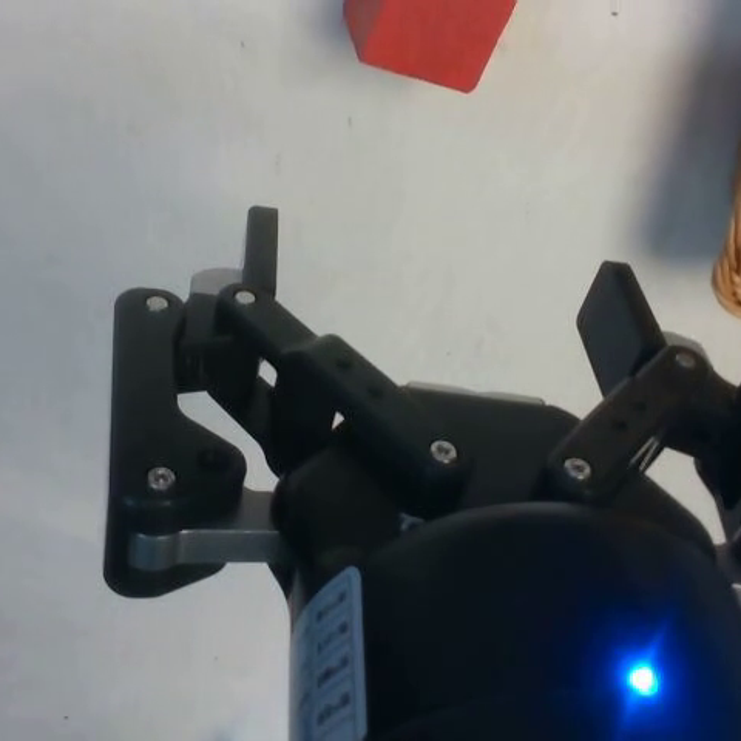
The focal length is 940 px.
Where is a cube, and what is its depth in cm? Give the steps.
Pixel: (429, 40)
Edge pixels: (354, 47), (496, 47)
Span in the image = 496 − 354 = 142 px
True span ≈ 5.3 cm
Distance = focal length × true span ÷ span in the image = 940 × 5.3 ÷ 142 = 35.1 cm
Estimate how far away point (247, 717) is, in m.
0.761
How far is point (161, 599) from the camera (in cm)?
64.3
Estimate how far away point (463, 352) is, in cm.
52.4
